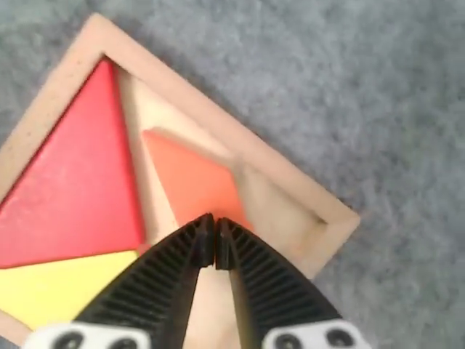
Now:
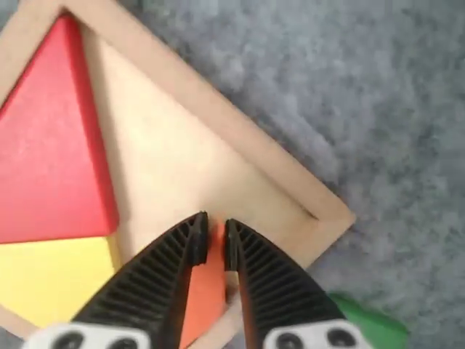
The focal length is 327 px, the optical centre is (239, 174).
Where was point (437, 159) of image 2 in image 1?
[411, 265]
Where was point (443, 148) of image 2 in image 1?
[416, 257]
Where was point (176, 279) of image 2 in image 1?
on the gripper
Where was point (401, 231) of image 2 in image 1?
[383, 324]
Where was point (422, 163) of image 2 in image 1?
[399, 268]
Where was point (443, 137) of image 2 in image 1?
[416, 248]
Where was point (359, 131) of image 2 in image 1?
[349, 240]
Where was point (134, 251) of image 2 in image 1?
hidden
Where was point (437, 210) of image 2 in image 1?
[412, 307]
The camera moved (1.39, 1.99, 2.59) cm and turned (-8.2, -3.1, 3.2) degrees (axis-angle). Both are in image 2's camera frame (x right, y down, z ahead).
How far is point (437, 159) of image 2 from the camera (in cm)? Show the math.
Same point in image 1: (411, 265)
Lens distortion: small
With the camera's turn undone = (411, 265) rotated by (8.2, 3.1, -3.2) degrees = (433, 208)
Shift in y = 208 − 159 = 49 px
Pixels from centre = 208 − 174 = 34 px
Depth = (focal length × move down − pixels from centre × move ahead) ÷ shift = (327 × 1.99 − 34 × 2.59) ÷ 49 = (650.73 − 88.06) ÷ 49 = 562.67 ÷ 49 = 11.5 cm
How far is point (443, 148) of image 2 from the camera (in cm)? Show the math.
Same point in image 1: (416, 257)
Lens distortion: small
With the camera's turn undone = (416, 257) rotated by (8.2, 3.1, -3.2) degrees = (438, 200)
Shift in y = 200 − 148 = 52 px
Pixels from centre = 200 − 174 = 26 px
Depth = (focal length × move down − pixels from centre × move ahead) ÷ shift = (327 × 1.99 − 26 × 2.59) ÷ 52 = (650.73 − 67.34) ÷ 52 = 583.39 ÷ 52 = 11.2 cm
